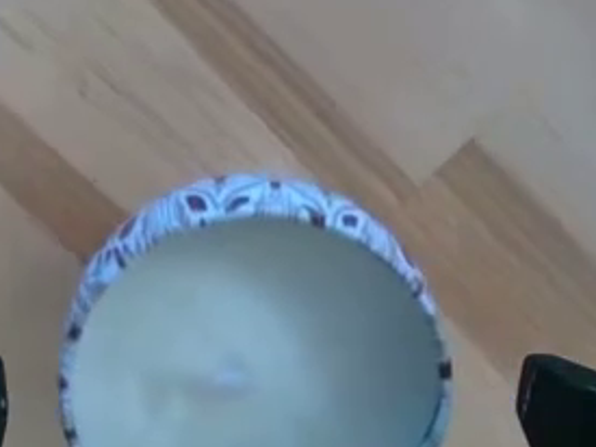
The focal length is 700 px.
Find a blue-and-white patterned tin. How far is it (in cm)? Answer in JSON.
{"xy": [258, 367], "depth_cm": 11.4}
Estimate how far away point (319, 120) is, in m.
0.131
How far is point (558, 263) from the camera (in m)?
0.136
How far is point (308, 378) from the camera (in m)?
0.114
